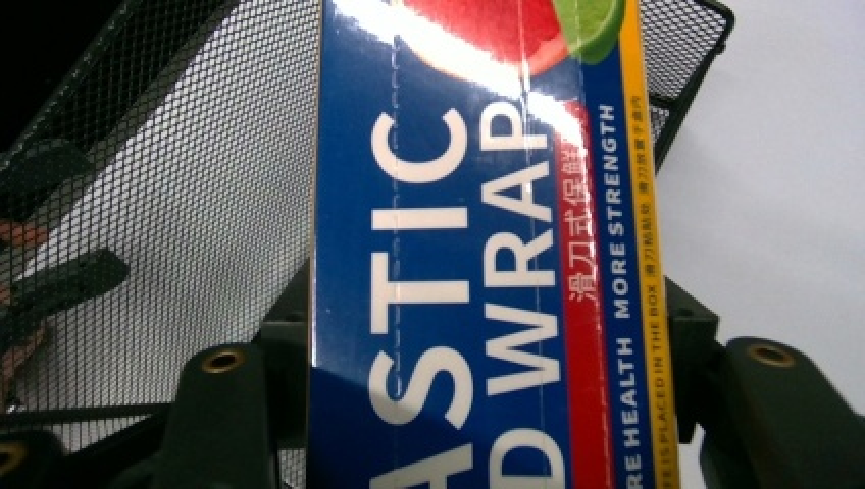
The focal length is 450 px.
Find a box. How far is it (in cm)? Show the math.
Position in the image: (490, 382)
Edge pixels: (315, 244), (657, 244)
Size in the image = 657 - 315 = 342 px
Physical size ~ 5.6 cm
Depth = focal length * physical size / size in the image = 450 * 5.6 / 342 = 7.4 cm
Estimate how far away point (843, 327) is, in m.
0.215
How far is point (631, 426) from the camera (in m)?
0.067
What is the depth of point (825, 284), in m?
0.221
